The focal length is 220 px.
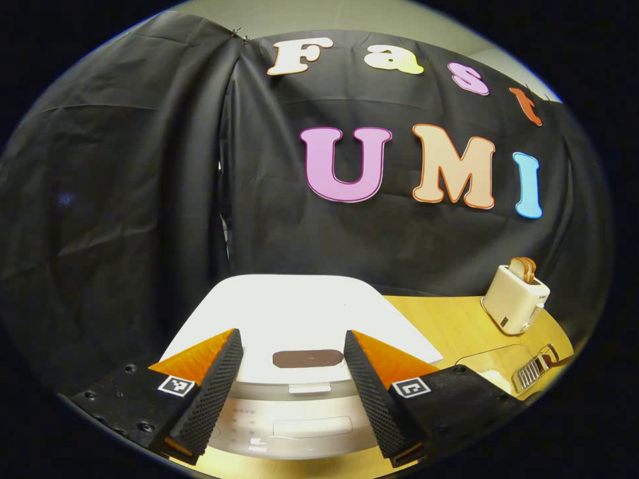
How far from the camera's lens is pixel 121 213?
31.1cm

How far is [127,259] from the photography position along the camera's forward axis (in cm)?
33.2

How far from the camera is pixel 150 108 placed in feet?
0.990

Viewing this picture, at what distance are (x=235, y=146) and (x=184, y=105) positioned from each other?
0.245 meters

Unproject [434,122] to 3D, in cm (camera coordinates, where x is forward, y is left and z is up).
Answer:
(50.8, -38.1, 42.1)

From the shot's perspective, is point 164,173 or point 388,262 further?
point 388,262

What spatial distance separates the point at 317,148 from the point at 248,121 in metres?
0.266

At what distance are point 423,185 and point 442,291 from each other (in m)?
0.429

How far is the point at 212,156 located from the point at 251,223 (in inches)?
11.46

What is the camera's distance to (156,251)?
0.420m

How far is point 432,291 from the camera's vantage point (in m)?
0.681

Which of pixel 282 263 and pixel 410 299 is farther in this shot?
pixel 282 263

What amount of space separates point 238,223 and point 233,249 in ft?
0.350

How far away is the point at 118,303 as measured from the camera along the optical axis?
0.297 m

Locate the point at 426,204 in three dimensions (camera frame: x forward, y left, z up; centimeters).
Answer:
(60.4, -34.1, 12.5)

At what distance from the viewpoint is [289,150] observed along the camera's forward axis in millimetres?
639

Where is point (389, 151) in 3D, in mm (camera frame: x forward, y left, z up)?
(579, -221, 305)

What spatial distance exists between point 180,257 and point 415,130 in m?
0.834

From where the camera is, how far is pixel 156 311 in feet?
1.333

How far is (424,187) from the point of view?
22.99 inches

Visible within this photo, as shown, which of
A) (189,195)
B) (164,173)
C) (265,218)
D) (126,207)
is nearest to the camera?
(126,207)

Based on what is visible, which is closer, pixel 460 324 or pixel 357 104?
pixel 460 324

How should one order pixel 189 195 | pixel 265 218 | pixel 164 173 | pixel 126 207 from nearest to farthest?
pixel 126 207
pixel 164 173
pixel 189 195
pixel 265 218
